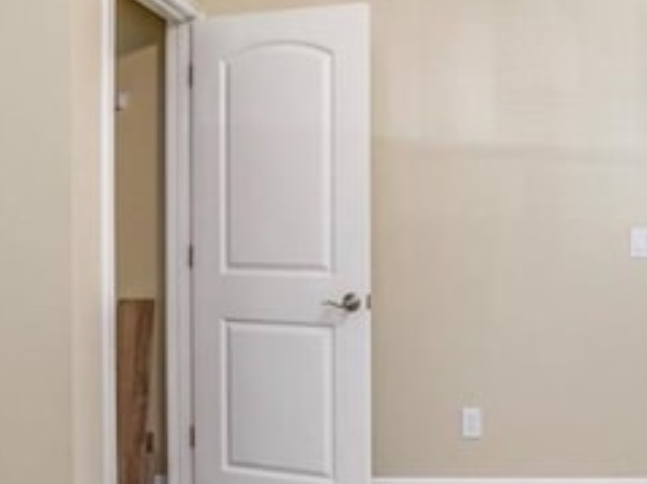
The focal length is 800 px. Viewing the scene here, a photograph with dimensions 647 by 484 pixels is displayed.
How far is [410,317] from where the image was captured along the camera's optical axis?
3323mm

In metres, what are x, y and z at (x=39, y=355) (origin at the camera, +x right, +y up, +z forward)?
(-0.76, -0.30, 2.26)

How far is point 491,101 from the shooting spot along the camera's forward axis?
10.6 feet

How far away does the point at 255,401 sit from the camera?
3153 millimetres

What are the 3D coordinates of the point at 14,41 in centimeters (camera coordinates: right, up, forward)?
(-83, 55, 222)

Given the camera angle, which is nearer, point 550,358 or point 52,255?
point 52,255

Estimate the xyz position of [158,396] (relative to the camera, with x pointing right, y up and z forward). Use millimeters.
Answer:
(-661, -624, 3390)

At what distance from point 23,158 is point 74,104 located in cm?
20

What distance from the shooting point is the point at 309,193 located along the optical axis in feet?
9.86

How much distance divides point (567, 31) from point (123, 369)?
2274 mm

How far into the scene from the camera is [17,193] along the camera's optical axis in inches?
88.1

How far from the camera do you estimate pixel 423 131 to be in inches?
129

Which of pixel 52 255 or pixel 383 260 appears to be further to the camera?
pixel 383 260

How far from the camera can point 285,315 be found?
3.08m

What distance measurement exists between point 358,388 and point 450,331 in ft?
1.79

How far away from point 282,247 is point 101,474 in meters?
1.03

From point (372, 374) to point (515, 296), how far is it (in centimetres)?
68

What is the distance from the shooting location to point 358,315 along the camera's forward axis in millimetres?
2968

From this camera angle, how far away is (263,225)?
3084 mm

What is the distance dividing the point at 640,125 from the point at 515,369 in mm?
1138
